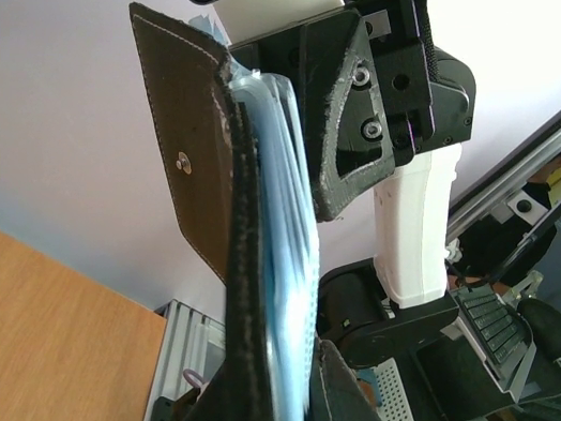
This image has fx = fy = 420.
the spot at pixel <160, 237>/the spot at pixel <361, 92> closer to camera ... The spot at pixel <361, 92>.
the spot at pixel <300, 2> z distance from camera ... 6.6 inches.
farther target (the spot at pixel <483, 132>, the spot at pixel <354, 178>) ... The spot at pixel <483, 132>.
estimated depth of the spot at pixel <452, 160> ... 11.9 inches.
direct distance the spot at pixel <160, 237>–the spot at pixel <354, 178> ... 25.9 inches.
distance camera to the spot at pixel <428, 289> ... 15.1 inches.
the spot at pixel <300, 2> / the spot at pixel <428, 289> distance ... 11.6 inches.
